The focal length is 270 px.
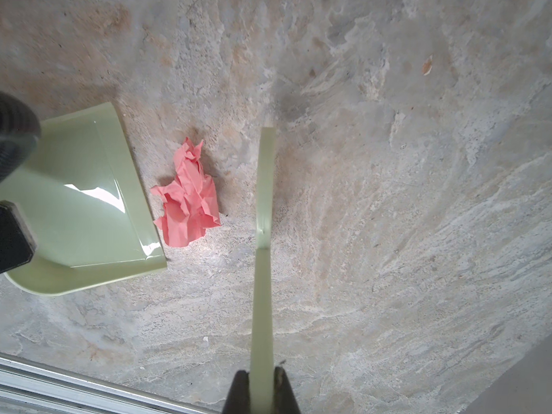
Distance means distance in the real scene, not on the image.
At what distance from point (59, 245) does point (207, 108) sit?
0.17 m

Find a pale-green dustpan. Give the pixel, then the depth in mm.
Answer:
[92,207], 213 mm

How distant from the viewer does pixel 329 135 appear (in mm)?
227

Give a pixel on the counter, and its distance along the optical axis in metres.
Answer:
(401, 265), 0.283 metres

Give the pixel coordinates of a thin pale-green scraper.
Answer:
(264,207)

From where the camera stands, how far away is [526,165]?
0.27 m

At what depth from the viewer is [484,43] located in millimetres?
225

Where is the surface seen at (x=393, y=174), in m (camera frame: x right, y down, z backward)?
(0.100, -0.024, -0.248)

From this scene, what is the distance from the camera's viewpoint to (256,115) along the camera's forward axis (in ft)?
0.70

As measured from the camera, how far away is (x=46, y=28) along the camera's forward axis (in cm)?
17.4

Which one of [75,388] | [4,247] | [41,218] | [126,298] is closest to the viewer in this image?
[4,247]

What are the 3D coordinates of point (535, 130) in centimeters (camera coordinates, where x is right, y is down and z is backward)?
(21.7, -5.8, -25.5)

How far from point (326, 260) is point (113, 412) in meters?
0.31

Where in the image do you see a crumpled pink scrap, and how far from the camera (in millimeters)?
[188, 201], 211 millimeters

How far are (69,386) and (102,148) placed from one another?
26.1 cm

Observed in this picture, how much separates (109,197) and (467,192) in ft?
1.04

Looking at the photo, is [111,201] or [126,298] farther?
[126,298]

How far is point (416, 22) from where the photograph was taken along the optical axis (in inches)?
8.35

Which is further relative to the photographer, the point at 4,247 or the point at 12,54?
the point at 12,54

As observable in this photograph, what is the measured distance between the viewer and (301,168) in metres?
0.23

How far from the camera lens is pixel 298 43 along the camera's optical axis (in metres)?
0.20
